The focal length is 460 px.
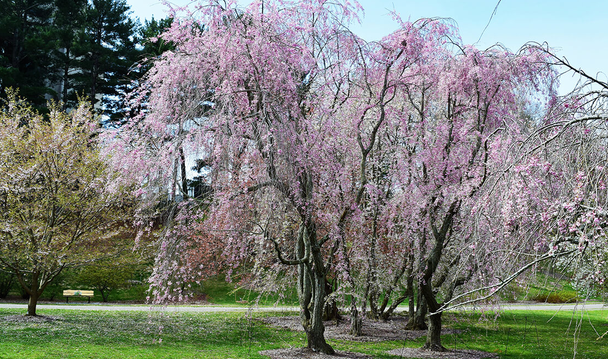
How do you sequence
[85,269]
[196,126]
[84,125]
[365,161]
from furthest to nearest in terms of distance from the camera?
[85,269] → [84,125] → [365,161] → [196,126]

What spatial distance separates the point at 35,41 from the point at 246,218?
1996 centimetres

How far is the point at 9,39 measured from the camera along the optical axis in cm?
2390

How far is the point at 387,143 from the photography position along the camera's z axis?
11.1 meters

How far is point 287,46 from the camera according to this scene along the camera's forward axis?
7.00m

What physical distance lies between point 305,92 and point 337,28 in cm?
152

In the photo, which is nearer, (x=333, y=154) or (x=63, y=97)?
(x=333, y=154)

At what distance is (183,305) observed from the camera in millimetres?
18630

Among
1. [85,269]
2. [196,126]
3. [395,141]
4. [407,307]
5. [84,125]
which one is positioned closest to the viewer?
[196,126]

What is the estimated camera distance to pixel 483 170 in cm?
813

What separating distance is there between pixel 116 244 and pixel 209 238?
3.66m

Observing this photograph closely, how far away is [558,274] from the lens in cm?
401

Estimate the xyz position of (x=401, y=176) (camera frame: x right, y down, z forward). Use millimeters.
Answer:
(2133, -61, 10100)

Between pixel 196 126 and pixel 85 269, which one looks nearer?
pixel 196 126

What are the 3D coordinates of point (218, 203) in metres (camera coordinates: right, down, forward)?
(-1.34, 0.37, 7.31)

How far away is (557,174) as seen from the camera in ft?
12.2

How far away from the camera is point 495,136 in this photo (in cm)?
797

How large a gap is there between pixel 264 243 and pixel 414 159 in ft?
12.4

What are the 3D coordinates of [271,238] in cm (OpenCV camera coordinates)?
(-51, 94, 736)

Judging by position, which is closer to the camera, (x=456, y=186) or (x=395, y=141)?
(x=456, y=186)

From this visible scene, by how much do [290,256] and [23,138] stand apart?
851 centimetres

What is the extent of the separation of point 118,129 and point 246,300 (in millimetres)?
14543

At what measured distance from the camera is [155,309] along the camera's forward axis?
311 inches
